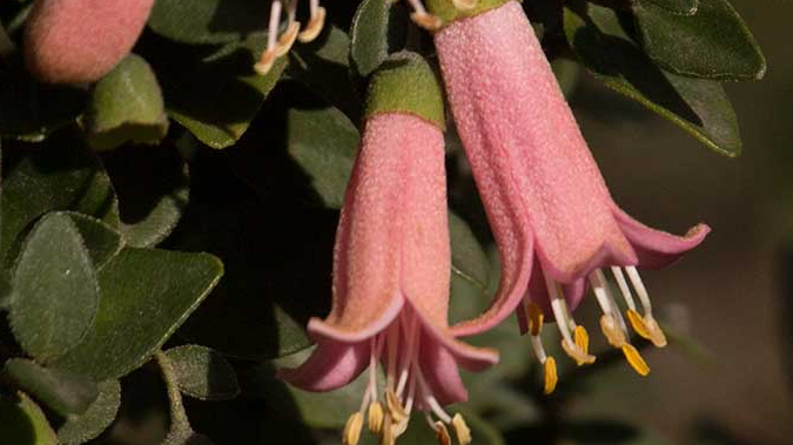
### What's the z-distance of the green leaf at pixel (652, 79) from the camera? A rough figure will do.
19 centimetres.

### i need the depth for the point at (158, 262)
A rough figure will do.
17 centimetres.

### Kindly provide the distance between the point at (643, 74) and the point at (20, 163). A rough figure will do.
5 centimetres.

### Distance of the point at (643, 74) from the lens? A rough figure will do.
19 centimetres.

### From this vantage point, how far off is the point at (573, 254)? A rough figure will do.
17 centimetres.

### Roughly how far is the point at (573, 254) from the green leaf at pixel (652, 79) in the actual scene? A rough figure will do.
2 centimetres.

